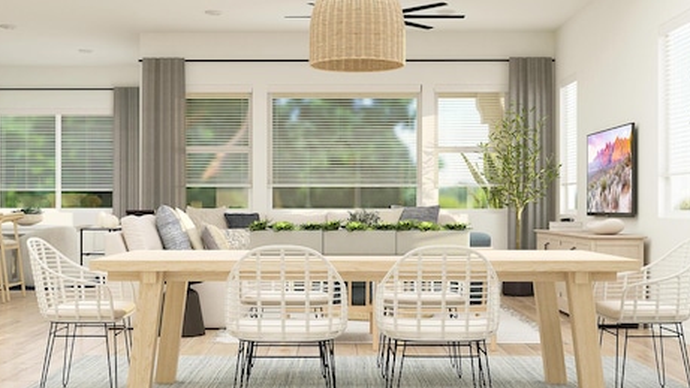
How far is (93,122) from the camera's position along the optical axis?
1235 cm

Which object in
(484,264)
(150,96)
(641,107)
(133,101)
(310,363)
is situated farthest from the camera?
(133,101)

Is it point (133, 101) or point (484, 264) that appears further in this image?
point (133, 101)

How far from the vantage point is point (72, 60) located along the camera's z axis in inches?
470

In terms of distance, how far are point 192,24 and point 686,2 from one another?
530 cm

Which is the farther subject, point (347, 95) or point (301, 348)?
point (347, 95)

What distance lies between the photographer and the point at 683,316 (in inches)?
170

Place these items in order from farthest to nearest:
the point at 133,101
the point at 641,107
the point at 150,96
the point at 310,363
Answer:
the point at 133,101
the point at 150,96
the point at 641,107
the point at 310,363

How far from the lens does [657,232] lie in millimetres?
6903

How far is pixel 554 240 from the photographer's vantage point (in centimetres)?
804

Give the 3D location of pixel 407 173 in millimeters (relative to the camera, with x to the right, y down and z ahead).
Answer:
(724, -241, 10398)

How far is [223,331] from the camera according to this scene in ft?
22.4

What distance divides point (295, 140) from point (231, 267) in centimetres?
659

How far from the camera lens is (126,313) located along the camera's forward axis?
14.1ft

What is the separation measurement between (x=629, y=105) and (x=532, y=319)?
1.96 metres

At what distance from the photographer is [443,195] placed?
10.4 meters

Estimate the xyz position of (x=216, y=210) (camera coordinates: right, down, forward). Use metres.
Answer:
(-1.31, 0.17, 9.16)

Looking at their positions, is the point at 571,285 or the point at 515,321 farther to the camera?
the point at 515,321

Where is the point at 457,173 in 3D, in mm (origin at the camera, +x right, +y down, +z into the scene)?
(1286, -240, 10356)

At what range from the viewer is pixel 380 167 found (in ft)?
34.2

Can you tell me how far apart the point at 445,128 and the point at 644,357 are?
507cm

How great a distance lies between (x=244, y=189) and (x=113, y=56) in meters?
2.80

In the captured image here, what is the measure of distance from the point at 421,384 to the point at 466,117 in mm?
6046
